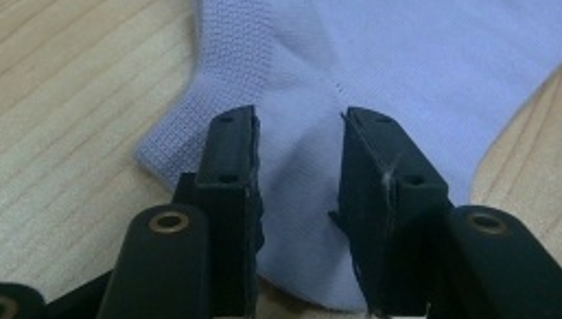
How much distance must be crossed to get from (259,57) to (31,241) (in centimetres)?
6.4

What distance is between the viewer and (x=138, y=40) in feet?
0.401

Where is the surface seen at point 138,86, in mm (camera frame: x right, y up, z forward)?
(-36, 19, 118)

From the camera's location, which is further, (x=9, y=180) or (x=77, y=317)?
(x=9, y=180)

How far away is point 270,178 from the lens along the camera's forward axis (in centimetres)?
10.0

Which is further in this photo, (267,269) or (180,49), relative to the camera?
(180,49)

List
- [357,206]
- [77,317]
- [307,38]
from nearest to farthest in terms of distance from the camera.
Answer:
1. [77,317]
2. [357,206]
3. [307,38]

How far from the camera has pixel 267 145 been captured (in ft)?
0.333

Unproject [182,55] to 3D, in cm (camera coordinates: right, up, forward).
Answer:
(-2.6, 2.7, 12.3)

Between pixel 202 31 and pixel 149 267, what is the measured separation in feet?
0.199

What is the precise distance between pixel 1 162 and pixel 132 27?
47mm

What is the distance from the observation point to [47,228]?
102 mm

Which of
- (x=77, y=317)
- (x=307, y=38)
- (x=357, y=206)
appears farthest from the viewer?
(x=307, y=38)

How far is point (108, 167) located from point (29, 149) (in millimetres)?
19

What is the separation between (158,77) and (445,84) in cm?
7.5

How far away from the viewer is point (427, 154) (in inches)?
4.26

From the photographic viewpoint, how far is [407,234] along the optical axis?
2.90 inches

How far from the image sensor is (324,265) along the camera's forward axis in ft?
0.312

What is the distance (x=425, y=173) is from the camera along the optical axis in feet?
0.244

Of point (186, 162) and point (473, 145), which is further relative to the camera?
point (473, 145)

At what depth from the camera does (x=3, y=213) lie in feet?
0.334

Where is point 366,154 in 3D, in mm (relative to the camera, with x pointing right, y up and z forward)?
(14, 1, 82)

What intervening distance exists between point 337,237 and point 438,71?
6.0 centimetres
